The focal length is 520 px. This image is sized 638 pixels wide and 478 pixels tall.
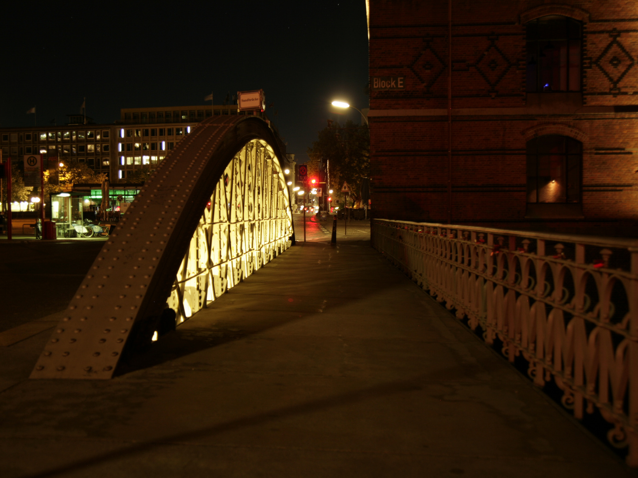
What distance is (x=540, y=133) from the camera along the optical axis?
1914cm

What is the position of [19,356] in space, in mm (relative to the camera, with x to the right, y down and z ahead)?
(-2766, 1091, 4756)

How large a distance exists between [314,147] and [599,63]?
53.3 meters

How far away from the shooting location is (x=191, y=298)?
6.75 m

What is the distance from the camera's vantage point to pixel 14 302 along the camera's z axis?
8.30m

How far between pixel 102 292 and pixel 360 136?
50.2 m

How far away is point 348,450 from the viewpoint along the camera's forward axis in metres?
2.95

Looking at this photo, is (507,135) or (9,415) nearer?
(9,415)

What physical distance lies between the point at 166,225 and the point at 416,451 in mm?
3348

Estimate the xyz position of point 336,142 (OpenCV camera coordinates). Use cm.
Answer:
(220, -1250, 6742)

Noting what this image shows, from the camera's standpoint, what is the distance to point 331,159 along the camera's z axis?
67.3 m

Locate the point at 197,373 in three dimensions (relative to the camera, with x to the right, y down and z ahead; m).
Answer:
(-1.00, 1.12, 4.28)

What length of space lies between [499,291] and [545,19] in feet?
57.7

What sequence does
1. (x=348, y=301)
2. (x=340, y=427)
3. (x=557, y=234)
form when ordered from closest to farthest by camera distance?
(x=340, y=427), (x=557, y=234), (x=348, y=301)

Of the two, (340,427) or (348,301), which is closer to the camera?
(340,427)

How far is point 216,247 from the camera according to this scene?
319 inches

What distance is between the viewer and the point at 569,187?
63.8 ft

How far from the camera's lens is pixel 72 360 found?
419cm

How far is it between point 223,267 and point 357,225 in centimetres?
3849

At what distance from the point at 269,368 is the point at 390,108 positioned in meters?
16.5

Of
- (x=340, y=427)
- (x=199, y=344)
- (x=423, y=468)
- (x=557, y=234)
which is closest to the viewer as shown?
(x=423, y=468)

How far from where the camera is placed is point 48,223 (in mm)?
26448

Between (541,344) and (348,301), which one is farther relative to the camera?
(348,301)
